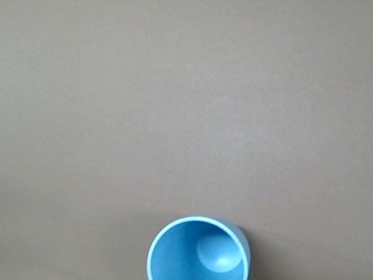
<question>Next, the distance between the blue cup at pixel (198, 268) and point (307, 170).
(1) 306 millimeters
(2) 67 millimeters
(3) 143 millimeters</question>
<answer>3</answer>
<question>Next, the distance between point (315, 37) and point (307, 11).
(1) 28 millimeters
(2) 240 millimeters
(3) 117 millimeters
(4) 57 millimeters</question>
<answer>1</answer>
<question>Next, the distance between point (96, 170) and point (134, 18).
(1) 109 millimeters
(2) 169 millimeters</question>
<answer>2</answer>
<question>Next, the distance between point (263, 2) and point (209, 76).
(1) 91 millimeters
(2) 563 millimeters
(3) 167 millimeters
(4) 307 millimeters</question>
<answer>1</answer>
<question>Estimate how far from the lens the blue cup at pixel (198, 268) is.
(1) 2506 millimeters
(2) 387 millimeters
(3) 721 millimeters
(4) 1344 millimeters</question>
<answer>2</answer>
<question>Point (134, 18) nearer to the lens than point (307, 170)?
(1) Yes
(2) No</question>
<answer>2</answer>
<question>How far does point (263, 2) lie from the point of view of this shot?
(1) 411 millimeters
(2) 259 millimeters</question>
<answer>1</answer>
<question>How much distance separates the camera from point (96, 170)?
(1) 255 millimeters
(2) 439 millimeters
(3) 755 millimeters</question>
<answer>2</answer>
